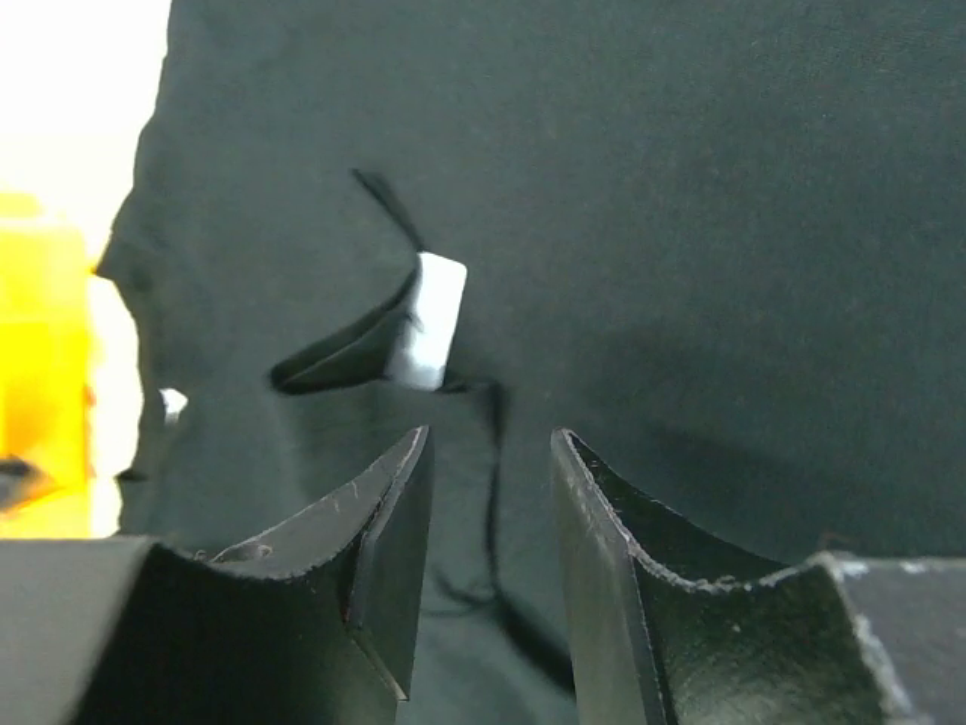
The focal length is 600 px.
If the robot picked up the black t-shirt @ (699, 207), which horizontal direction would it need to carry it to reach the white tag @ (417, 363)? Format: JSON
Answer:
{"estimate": "left"}
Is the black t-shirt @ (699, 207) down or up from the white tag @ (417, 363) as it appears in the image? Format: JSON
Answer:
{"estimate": "up"}
